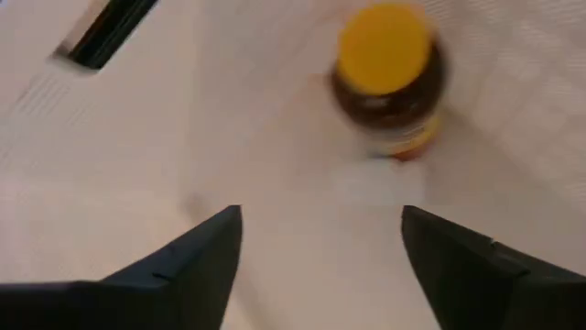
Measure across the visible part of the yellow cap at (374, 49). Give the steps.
True span: about 4.6 cm
Opposite edges: (339, 49), (430, 49)
Span in the image = 430 - 339 = 91 px
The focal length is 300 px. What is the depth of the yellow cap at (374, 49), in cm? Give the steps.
Distance = focal length * true span / span in the image = 300 * 4.6 / 91 = 15.2 cm
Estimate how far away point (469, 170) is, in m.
0.24
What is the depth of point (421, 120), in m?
0.18
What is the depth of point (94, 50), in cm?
47.9
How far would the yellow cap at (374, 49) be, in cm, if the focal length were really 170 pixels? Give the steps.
Distance = focal length * true span / span in the image = 170 * 4.6 / 91 = 8.6 cm
